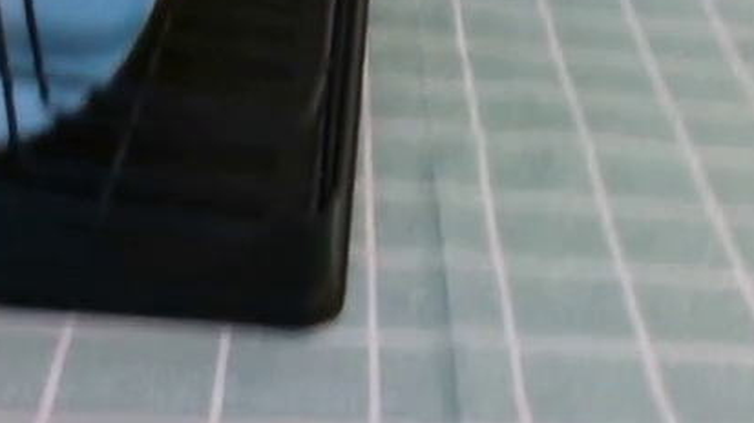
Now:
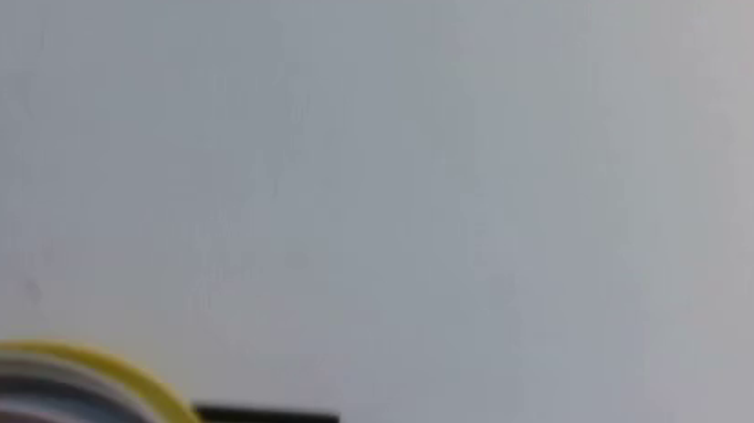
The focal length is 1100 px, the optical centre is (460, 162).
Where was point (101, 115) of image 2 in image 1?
out of view
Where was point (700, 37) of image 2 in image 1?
out of view
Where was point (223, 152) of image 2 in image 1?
out of view
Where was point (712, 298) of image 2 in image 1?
out of view
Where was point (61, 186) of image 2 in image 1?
out of view
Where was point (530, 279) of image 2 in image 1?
out of view
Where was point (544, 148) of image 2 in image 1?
out of view
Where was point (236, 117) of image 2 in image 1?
out of view
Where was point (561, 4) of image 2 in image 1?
out of view
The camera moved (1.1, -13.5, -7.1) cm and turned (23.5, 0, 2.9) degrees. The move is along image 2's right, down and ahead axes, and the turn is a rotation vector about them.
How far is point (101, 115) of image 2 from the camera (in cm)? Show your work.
In image 1: out of view, so can't triangulate
Depth by eye ~ 44.9 cm
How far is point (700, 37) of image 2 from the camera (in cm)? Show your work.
In image 1: out of view, so can't triangulate
Depth by eye ~ 45.9 cm
